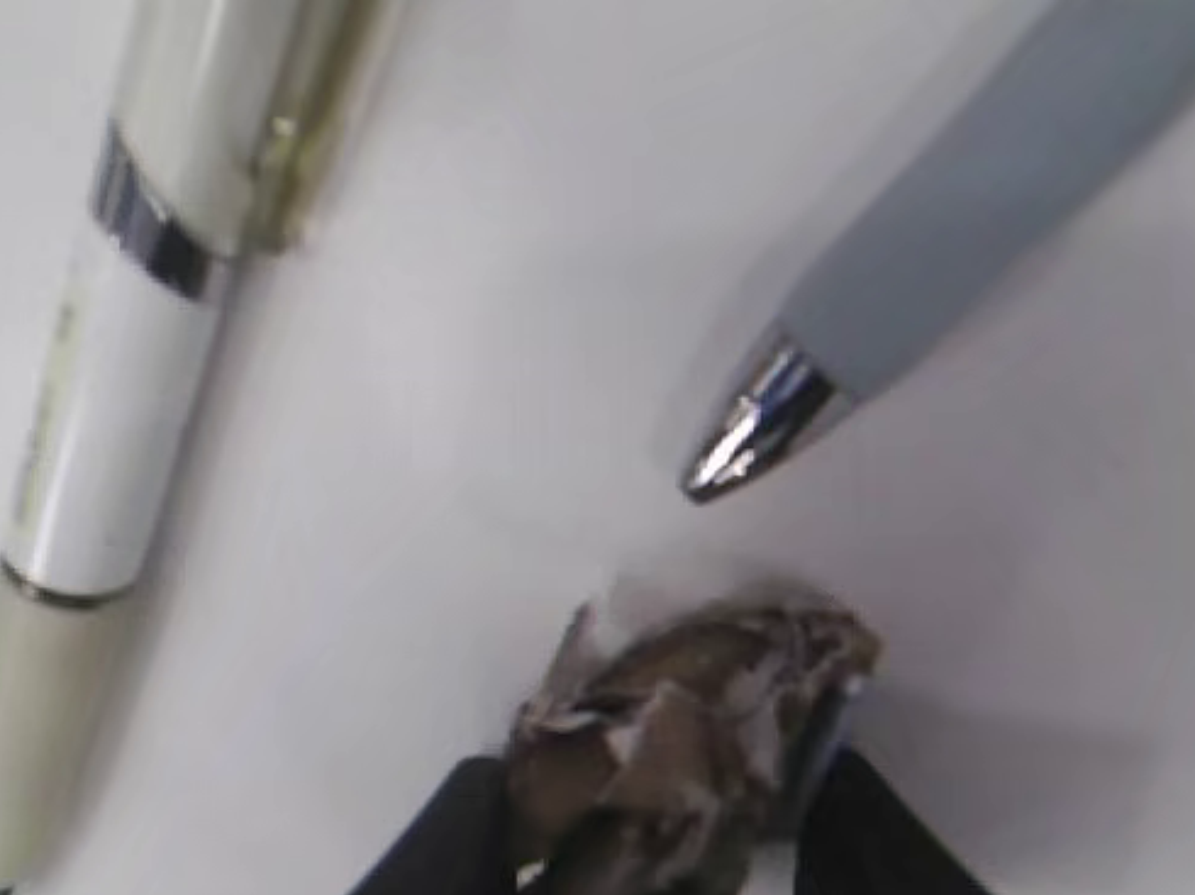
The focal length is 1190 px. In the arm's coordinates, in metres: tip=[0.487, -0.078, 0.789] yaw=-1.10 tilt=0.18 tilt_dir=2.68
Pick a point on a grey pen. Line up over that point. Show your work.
Grey pen: at (998, 184)
Spot straight below the gripper: (649, 791)
Gap right in the picture ~ 0.024 m
Gap up in the picture ~ 0.063 m
Picture right, in the arm's axes = (cos(yaw), sin(yaw)) = (cos(-1.10), sin(-1.10)) = (0.454, -0.891)
Picture up, in the arm's axes = (-sin(yaw), cos(yaw)) = (0.891, 0.454)
Move = gap right * picture right + gap up * picture up = 0.024 * (0.454, -0.891) + 0.063 * (0.891, 0.454) = (0.067, 0.007) m
Target = tip + move = (0.487, -0.078) + (0.067, 0.007) = (0.554, -0.071) m
Length of the move = sqrt(0.067**2 + 0.007**2) = 0.067 m
Lined up to begin with (within 0.02 m)? 0.067 >= 0.02, so no
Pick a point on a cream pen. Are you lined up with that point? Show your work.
Cream pen: at (123, 415)
Spot straight below the gripper: (649, 791)
Gap right in the picture ~ -0.043 m
Gap up in the picture ~ 0.042 m
Picture right, in the arm's axes = (cos(yaw), sin(yaw)) = (cos(-1.10), sin(-1.10)) = (0.454, -0.891)
Picture up, in the arm's axes = (-sin(yaw), cos(yaw)) = (0.891, 0.454)
Move = gap right * picture right + gap up * picture up = -0.043 * (0.454, -0.891) + 0.042 * (0.891, 0.454) = (0.018, 0.057) m
Target = tip + move = (0.487, -0.078) + (0.018, 0.057) = (0.505, -0.021) m
Length of the move = sqrt(0.018**2 + 0.057**2) = 0.060 m
Lined up (within 0.02 m)? 0.060 >= 0.02, so no
